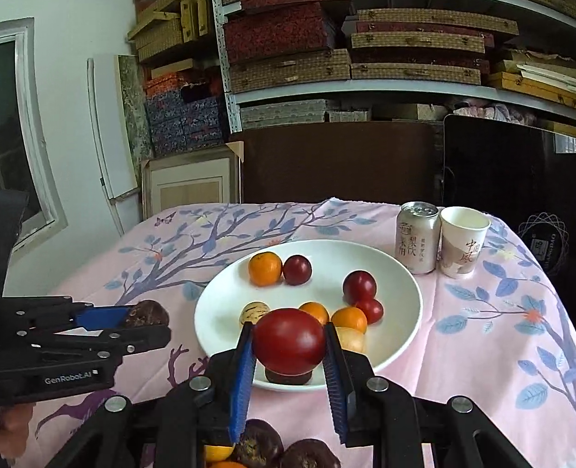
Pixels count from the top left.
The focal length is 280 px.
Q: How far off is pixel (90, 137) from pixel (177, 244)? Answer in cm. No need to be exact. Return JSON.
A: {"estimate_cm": 115}
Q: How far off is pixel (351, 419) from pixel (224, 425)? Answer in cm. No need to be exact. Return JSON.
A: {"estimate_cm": 3}
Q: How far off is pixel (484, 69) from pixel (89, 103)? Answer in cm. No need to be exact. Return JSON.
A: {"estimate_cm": 185}
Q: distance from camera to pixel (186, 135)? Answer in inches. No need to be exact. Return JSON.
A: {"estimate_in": 57}
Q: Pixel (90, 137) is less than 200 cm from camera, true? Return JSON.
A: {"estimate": true}
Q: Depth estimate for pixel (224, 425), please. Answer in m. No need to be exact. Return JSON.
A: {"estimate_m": 0.06}
